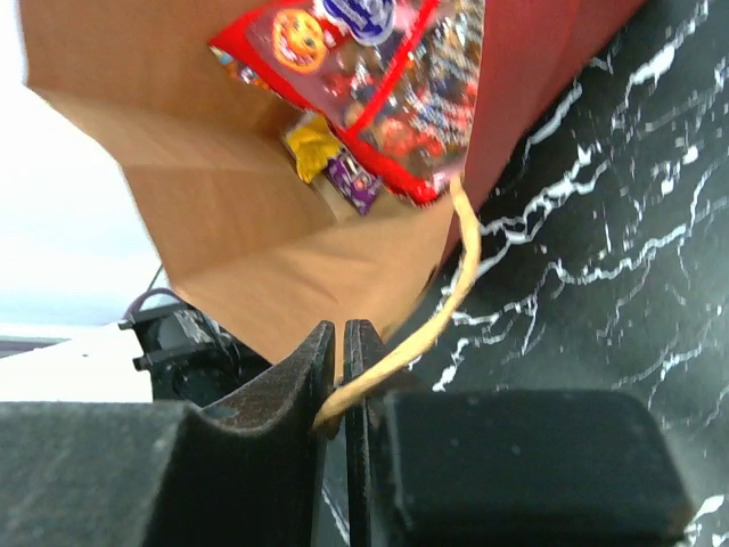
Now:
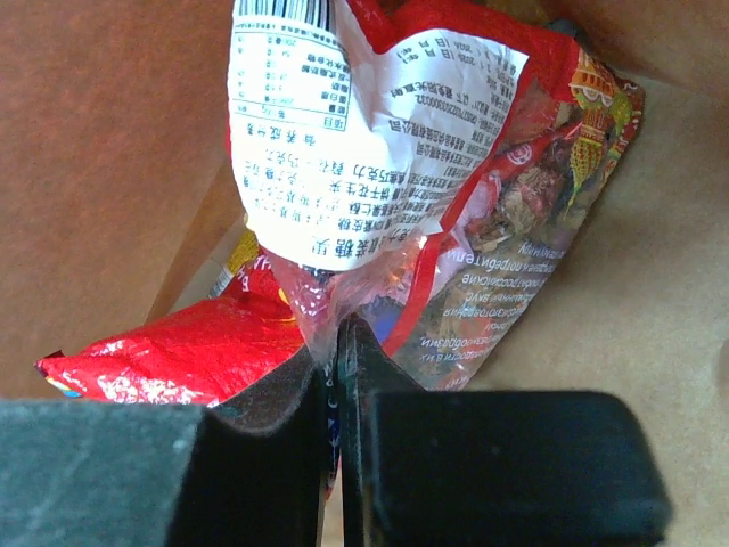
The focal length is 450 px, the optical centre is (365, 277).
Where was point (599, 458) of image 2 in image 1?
on the gripper
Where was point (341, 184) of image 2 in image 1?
out of view
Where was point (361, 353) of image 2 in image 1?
on the gripper
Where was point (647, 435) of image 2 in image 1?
on the gripper
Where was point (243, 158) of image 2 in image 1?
out of view
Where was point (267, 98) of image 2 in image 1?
out of view
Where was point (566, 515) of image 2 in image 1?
on the gripper
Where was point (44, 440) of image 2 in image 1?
on the gripper
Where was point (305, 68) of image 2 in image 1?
out of view
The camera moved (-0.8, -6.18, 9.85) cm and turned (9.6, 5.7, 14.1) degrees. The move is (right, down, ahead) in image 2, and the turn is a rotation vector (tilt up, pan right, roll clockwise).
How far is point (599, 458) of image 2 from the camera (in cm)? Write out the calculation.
Match in image 1: it moves with the camera, so can't triangulate
Depth ≈ 3.1 cm
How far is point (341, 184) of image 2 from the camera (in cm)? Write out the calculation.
Match in image 1: out of view, so can't triangulate
Depth ≈ 9.6 cm
